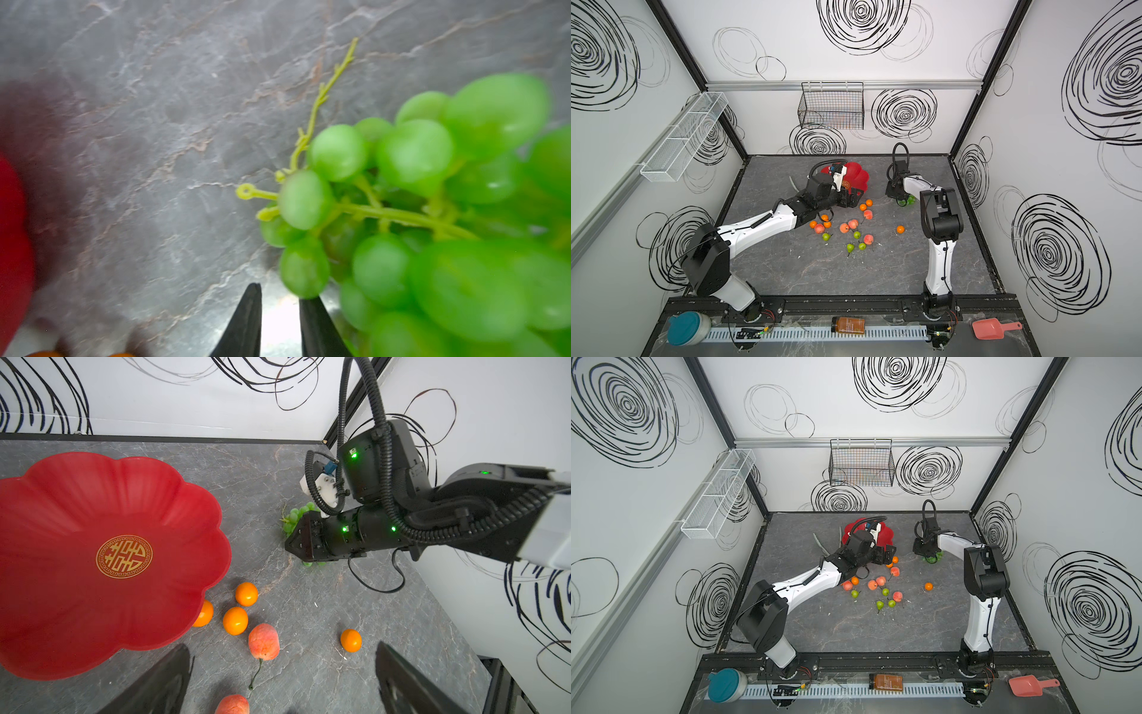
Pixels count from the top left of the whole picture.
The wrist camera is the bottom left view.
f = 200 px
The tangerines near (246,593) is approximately 3.2 centimeters in width.
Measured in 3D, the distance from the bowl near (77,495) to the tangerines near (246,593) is 24.6 centimeters.
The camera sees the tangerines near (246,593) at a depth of 28.4 centimeters.
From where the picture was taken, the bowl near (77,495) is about 25.6 centimeters away.
